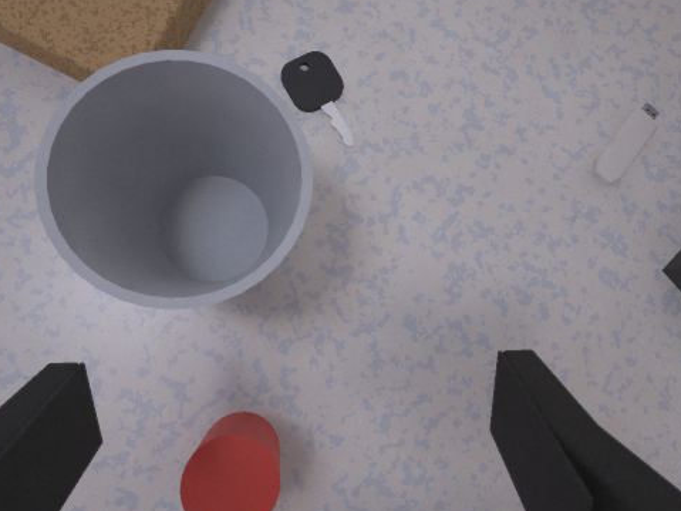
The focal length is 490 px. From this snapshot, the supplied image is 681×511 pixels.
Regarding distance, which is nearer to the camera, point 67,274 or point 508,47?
point 67,274

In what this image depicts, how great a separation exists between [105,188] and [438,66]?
0.156 m

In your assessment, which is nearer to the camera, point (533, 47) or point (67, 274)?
point (67, 274)

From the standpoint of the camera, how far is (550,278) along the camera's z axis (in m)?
0.221

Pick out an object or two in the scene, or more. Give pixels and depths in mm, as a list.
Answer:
- cup (172, 180): 194 mm
- cylinder (233, 474): 154 mm
- key (316, 88): 217 mm

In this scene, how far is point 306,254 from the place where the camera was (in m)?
0.209

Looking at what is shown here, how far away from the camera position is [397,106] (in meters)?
0.223

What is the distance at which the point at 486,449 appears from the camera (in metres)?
0.206

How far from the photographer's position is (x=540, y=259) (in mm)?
222

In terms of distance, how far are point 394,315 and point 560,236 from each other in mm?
87

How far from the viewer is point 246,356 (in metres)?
0.200

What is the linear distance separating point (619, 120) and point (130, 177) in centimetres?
22.2

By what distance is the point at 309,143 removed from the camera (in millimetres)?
216

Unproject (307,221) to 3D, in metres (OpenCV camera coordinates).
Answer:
(-0.014, -0.015, 0.211)

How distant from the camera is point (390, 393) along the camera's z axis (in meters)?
0.205

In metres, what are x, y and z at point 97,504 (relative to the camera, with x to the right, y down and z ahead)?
(-0.091, 0.094, 0.185)

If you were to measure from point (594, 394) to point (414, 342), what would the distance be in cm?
8.5

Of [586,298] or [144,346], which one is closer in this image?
[144,346]
